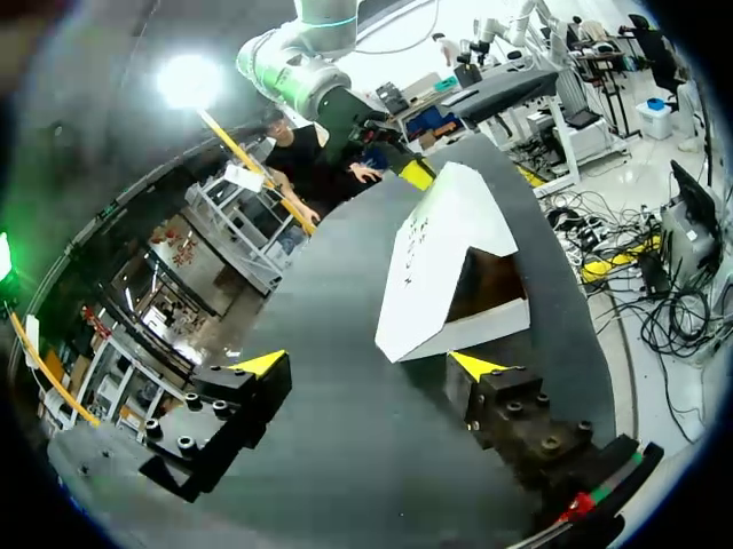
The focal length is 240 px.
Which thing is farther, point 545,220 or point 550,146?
point 550,146

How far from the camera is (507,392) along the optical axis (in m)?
0.064

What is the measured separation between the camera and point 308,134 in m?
1.492

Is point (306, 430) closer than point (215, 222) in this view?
Yes

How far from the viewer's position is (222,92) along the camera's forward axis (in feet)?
8.625

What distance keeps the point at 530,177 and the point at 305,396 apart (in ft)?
6.301

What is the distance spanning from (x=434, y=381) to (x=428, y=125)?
15.021ft

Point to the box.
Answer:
(441, 245)

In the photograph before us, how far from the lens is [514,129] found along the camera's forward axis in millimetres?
1716

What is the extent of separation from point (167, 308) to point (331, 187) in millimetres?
5155

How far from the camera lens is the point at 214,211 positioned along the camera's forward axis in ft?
8.915

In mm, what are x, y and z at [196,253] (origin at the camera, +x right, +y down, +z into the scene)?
(-2529, -233, 2907)

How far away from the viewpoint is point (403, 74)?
3.394 m

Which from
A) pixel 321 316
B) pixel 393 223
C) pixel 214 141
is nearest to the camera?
pixel 321 316

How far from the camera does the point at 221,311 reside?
12.451 ft

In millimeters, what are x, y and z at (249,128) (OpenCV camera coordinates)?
(-2523, -2976, 4038)

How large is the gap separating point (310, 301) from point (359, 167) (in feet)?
3.976

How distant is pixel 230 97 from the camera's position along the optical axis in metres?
2.925
